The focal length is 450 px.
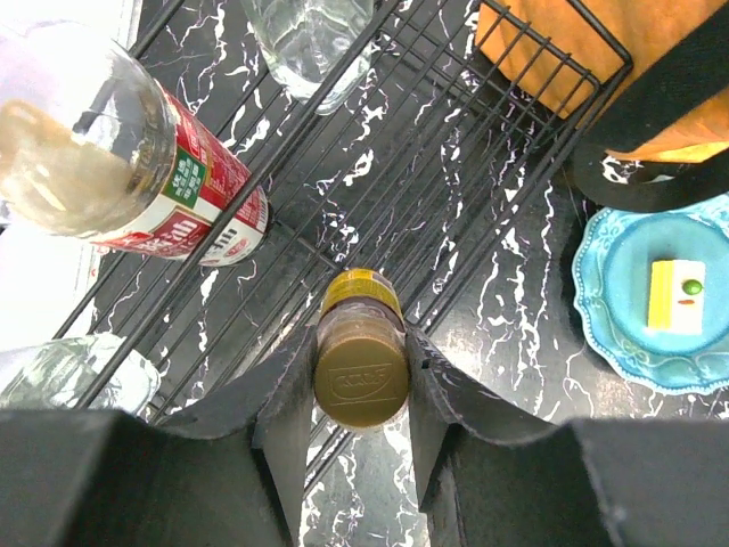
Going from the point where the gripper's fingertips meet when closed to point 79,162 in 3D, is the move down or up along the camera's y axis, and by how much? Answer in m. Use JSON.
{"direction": "up", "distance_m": 0.051}

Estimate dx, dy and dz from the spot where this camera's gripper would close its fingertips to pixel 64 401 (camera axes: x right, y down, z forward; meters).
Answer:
(-0.150, 0.043, 0.072)

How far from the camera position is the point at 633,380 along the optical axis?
1.337ft

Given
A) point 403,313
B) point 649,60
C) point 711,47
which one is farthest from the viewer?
point 403,313

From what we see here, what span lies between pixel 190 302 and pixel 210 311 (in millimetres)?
21

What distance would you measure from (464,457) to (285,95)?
0.44 meters

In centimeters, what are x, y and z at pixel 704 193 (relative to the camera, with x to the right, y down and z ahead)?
(27.6, -6.9, 35.9)

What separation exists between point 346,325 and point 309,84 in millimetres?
200

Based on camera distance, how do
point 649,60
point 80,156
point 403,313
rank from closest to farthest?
1. point 80,156
2. point 649,60
3. point 403,313

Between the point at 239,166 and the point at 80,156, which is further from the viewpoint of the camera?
the point at 239,166

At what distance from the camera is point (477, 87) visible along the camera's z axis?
0.44 metres

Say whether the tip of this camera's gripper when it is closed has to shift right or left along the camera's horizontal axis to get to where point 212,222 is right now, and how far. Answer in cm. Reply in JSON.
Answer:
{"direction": "left", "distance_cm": 6.4}

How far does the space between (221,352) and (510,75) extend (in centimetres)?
39.0

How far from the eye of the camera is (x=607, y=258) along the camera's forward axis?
1.392 feet

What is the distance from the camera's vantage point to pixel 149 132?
132 mm

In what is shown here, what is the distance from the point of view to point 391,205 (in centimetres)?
43.5

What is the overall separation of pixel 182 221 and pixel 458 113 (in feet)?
1.11

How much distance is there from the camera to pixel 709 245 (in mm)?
424

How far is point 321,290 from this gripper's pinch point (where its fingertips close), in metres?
0.29

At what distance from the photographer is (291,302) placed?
0.44 metres

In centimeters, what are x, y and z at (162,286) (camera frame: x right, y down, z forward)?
(-20.0, 0.9, 43.4)

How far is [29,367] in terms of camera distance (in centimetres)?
21.0

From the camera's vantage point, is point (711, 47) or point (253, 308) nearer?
point (711, 47)

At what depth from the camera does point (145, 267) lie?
0.44m

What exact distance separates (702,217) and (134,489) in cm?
52.0

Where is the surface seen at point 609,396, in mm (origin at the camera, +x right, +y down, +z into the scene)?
(238, 116, 430)
